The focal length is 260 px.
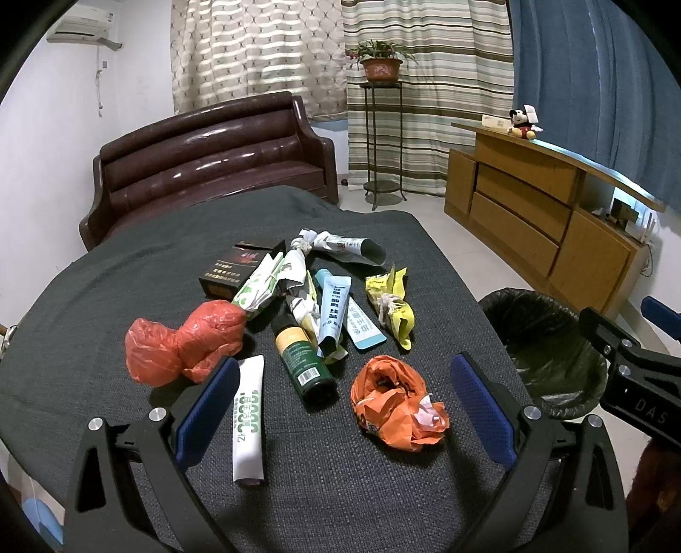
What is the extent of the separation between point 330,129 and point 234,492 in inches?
91.33

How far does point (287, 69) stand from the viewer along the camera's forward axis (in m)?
1.528

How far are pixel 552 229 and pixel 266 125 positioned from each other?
1.993 meters

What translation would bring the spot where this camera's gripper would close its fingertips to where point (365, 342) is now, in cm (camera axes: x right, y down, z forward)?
(1.5, 0.4, 5.0)

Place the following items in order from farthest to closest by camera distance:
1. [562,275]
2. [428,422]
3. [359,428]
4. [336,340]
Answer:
[562,275]
[336,340]
[359,428]
[428,422]

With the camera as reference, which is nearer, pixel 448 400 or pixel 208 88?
pixel 448 400

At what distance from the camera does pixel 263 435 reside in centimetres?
13.2

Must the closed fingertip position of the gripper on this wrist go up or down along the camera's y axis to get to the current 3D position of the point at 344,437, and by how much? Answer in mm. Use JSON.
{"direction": "down", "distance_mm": 50}

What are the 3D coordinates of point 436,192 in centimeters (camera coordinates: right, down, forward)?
(72.7, -74.9, 188.0)

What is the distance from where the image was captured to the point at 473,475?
0.102 meters

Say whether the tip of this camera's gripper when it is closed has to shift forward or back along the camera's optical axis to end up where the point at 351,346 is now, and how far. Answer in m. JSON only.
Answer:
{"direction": "forward", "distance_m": 0.052}

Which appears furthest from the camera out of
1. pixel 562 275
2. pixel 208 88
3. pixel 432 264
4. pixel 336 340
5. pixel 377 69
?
pixel 208 88

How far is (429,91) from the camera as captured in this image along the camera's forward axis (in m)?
1.404

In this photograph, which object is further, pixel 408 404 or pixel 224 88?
pixel 224 88

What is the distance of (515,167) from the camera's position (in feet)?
2.831

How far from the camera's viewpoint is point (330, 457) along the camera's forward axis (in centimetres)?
12.1

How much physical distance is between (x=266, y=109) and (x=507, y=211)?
184.6cm

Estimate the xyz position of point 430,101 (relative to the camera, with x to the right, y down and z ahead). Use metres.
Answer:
(0.612, -1.330, 1.444)

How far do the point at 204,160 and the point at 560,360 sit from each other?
2.204m

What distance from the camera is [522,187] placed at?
88.4cm

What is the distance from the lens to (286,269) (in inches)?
8.57

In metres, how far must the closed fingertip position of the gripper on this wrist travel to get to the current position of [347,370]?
0.042

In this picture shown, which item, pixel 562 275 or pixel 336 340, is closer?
pixel 336 340

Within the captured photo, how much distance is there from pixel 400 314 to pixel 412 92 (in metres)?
1.987

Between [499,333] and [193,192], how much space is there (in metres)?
1.850

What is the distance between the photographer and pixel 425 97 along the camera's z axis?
1447 millimetres

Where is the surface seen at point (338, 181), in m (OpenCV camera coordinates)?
(-0.054, -0.953, 2.222)
